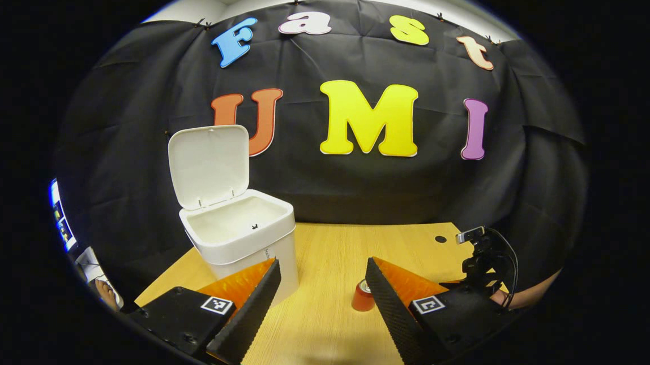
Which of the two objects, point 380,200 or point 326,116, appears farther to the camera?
point 380,200

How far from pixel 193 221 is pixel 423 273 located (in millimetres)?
625

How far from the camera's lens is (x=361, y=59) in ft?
1.677

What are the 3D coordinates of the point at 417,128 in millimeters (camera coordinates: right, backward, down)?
(328, -564, -222)

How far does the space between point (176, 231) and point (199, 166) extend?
0.679 m

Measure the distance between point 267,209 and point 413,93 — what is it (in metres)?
0.639

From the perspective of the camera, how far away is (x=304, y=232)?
27.32 inches

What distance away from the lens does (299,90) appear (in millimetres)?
565

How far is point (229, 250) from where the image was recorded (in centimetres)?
21.6

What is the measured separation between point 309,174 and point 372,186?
239mm

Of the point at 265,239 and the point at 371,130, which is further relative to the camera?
the point at 371,130

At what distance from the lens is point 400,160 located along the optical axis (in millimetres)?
610

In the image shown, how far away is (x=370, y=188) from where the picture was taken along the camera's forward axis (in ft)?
2.174

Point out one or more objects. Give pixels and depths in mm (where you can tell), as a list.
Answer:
- bin (239,233)
- can (363,296): 306 mm
- worktop (329,251): 584 mm
- stand (478,255)

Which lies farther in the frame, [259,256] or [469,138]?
[469,138]

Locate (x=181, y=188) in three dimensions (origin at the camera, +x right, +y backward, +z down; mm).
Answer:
(-283, -275, 12)

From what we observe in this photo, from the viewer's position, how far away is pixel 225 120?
605 mm

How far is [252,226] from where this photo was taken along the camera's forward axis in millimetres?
429
